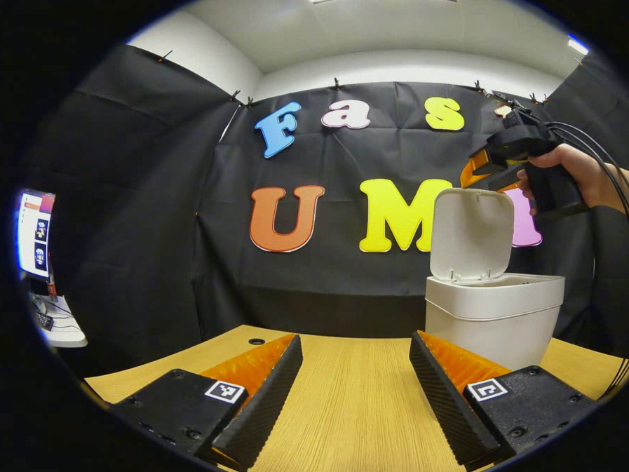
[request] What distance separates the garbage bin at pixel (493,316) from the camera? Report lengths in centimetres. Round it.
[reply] around 18 cm
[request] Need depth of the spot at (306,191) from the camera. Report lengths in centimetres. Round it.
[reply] around 84 cm
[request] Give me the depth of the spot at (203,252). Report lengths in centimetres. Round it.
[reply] around 82 cm
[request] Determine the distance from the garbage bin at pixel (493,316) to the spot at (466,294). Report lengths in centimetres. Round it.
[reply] around 5 cm
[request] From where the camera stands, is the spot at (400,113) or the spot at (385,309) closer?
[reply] the spot at (385,309)
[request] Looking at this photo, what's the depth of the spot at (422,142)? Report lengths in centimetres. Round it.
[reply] around 76 cm
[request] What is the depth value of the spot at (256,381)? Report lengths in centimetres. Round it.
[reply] around 8 cm
